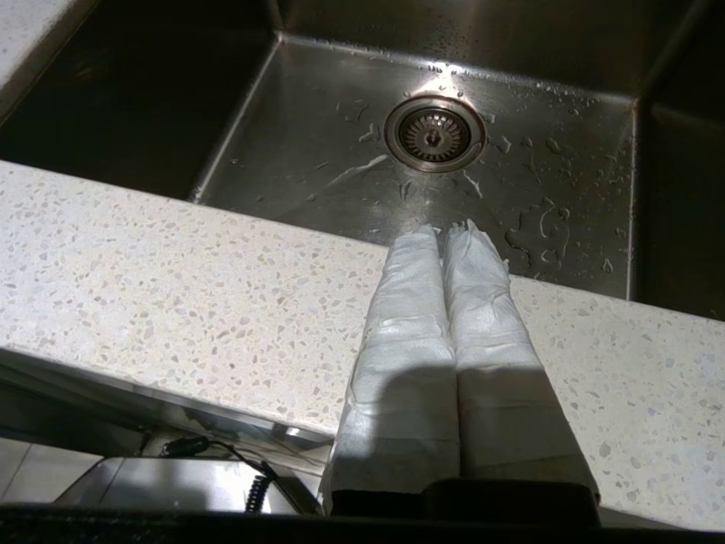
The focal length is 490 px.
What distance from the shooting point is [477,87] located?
0.62 metres

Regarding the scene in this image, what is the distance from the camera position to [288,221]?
54.0cm

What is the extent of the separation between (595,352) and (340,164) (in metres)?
0.41

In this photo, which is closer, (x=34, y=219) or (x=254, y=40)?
(x=34, y=219)

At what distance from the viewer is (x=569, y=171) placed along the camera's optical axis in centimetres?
55.4

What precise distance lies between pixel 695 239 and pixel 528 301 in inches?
9.92

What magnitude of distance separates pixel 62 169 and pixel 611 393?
40.1cm

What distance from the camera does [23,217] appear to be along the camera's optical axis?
273 millimetres

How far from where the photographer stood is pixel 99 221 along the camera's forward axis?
27.1cm

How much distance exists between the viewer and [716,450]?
200 millimetres

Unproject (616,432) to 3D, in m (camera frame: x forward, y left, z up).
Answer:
(0.207, -0.112, -0.071)

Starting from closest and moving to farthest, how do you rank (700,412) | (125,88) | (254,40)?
1. (700,412)
2. (125,88)
3. (254,40)

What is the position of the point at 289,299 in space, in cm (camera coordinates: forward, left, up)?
(24.8, 3.6, -1.4)

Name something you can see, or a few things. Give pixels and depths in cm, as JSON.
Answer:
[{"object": "sink", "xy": [328, 159], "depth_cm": 57.4}, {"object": "counter", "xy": [133, 279], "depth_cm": 25.6}]

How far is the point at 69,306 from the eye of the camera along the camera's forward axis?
25.0cm

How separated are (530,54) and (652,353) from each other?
0.48 m

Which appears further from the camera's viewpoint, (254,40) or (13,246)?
(254,40)

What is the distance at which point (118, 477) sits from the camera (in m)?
0.91
